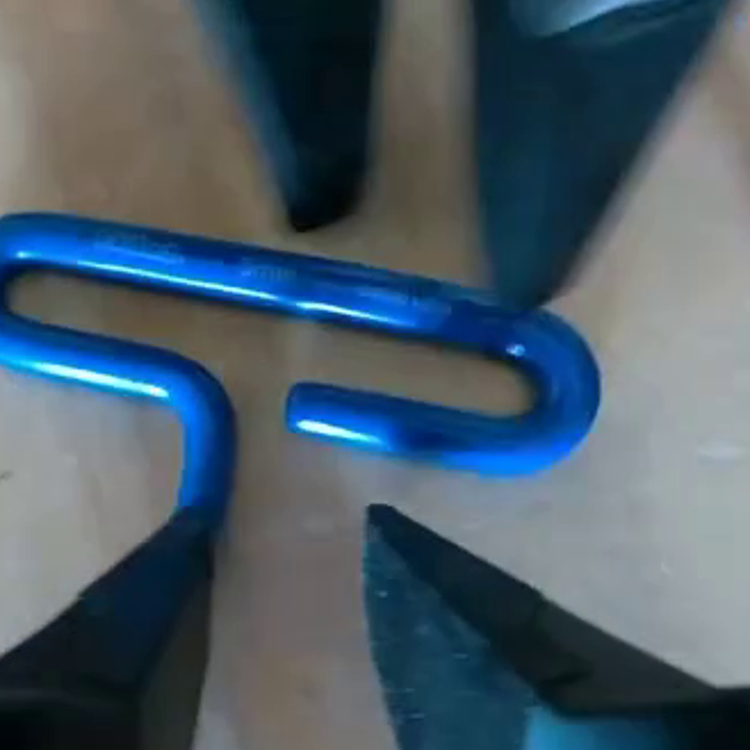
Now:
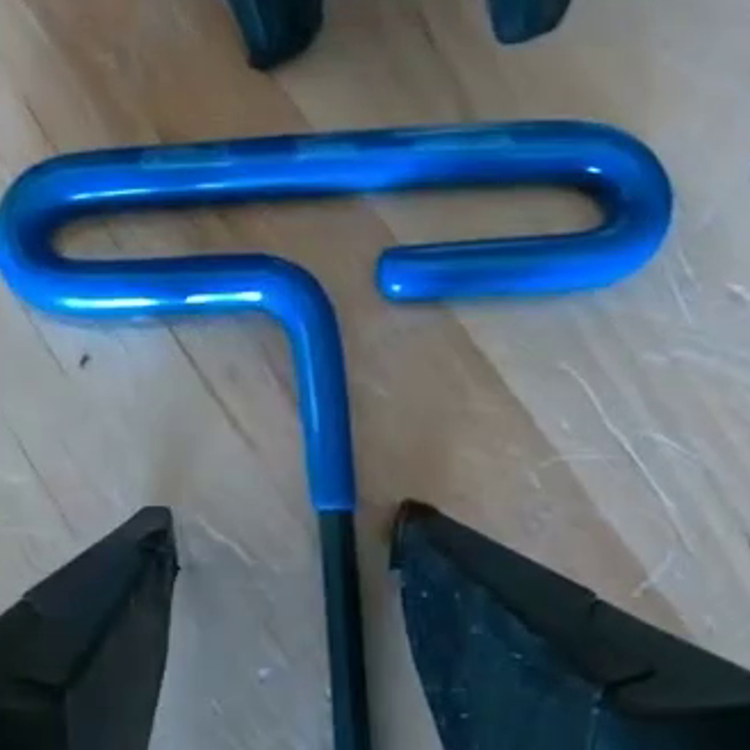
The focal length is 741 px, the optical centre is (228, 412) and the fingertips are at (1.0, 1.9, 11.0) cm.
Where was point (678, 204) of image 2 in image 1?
[602, 414]
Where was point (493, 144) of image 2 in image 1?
[432, 307]
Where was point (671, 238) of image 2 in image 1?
[586, 447]
